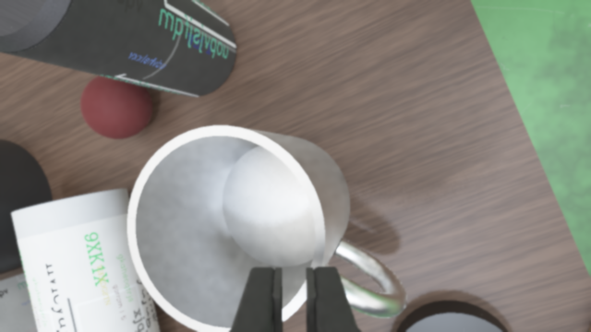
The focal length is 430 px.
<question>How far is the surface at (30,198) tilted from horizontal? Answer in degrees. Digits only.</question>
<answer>90</answer>
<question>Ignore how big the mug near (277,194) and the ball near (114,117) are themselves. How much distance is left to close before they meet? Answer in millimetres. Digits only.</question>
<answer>52</answer>
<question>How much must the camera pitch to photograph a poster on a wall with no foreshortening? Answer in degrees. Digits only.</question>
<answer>75</answer>
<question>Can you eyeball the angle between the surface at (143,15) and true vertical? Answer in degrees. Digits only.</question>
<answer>0</answer>
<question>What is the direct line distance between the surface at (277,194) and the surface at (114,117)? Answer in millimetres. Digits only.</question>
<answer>101</answer>
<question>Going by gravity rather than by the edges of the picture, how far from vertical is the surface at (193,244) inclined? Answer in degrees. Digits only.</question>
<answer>1</answer>
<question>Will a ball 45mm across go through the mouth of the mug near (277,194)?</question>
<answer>Yes</answer>
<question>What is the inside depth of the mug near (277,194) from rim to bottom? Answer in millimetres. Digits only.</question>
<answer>84</answer>
